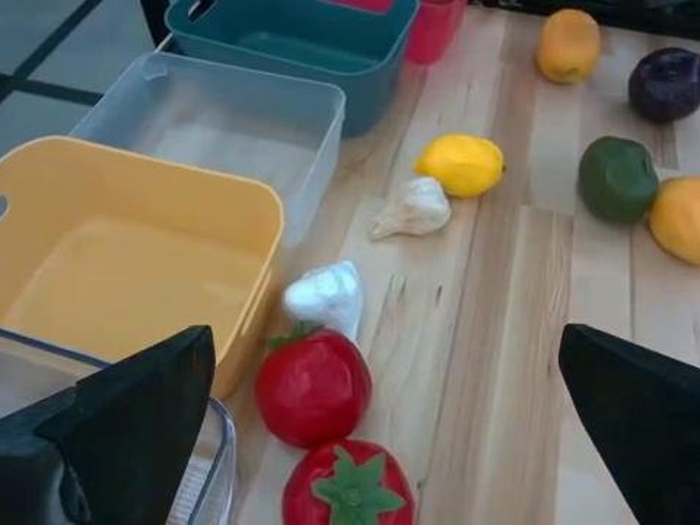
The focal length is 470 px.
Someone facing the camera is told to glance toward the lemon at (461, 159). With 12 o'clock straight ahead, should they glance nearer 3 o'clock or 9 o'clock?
9 o'clock
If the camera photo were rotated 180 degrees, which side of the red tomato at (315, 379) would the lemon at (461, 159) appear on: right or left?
left
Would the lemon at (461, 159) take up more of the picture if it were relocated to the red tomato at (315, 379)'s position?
yes
